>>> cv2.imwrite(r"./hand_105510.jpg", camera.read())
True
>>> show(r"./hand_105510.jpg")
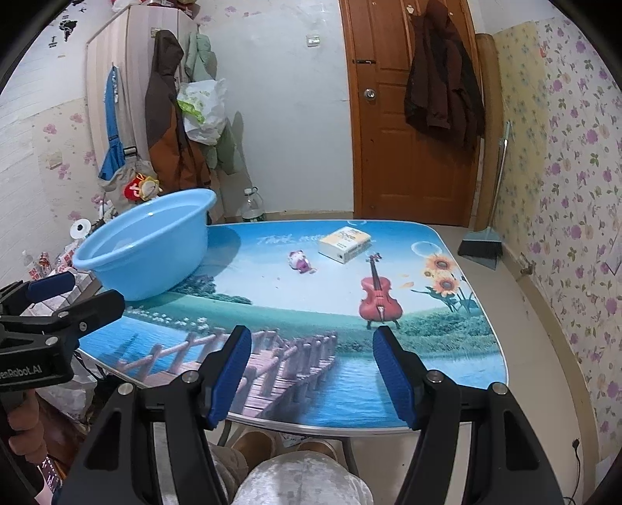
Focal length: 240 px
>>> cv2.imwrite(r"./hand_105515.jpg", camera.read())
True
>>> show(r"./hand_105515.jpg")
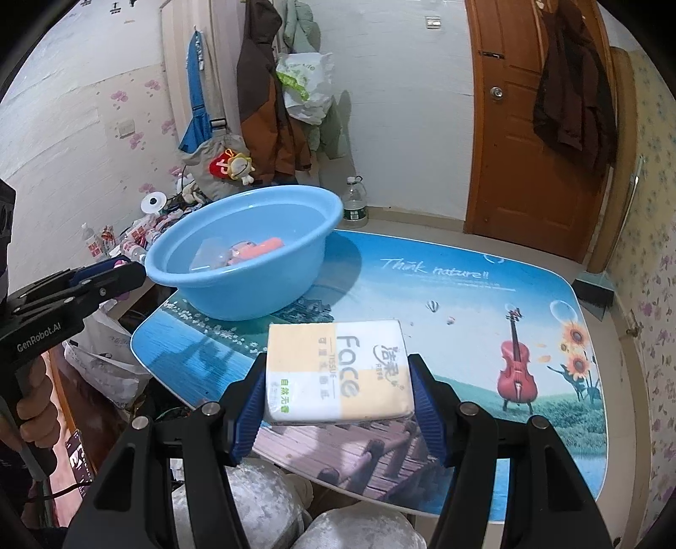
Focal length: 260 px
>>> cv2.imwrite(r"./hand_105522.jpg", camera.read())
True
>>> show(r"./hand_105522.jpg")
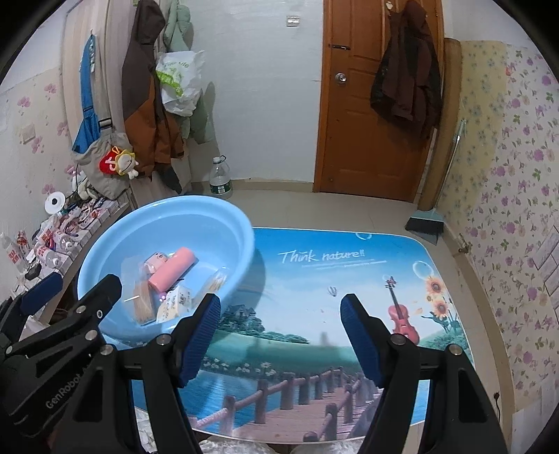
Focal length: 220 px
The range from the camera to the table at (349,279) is 32.4 cm.
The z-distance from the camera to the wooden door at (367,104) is 114.4 cm.
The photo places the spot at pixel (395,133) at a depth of 123.9 cm.
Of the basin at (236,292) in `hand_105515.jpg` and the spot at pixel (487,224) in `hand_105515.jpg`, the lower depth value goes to the basin at (236,292) in `hand_105515.jpg`.
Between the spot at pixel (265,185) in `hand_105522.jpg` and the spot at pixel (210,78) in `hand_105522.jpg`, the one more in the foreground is the spot at pixel (210,78) in `hand_105522.jpg`.
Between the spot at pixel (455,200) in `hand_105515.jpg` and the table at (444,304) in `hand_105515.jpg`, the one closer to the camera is the table at (444,304) in `hand_105515.jpg`.
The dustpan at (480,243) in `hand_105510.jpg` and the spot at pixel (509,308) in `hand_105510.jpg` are 44.7 cm apart.
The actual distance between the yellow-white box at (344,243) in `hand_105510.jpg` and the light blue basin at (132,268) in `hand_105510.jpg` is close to 27.1 cm.
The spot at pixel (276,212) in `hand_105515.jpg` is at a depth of 38.8 cm.
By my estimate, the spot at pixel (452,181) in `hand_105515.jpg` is 131.7 cm from the camera.
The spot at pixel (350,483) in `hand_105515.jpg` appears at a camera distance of 14.7 cm.
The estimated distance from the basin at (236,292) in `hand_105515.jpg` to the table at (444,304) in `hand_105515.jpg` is 22.5 cm.
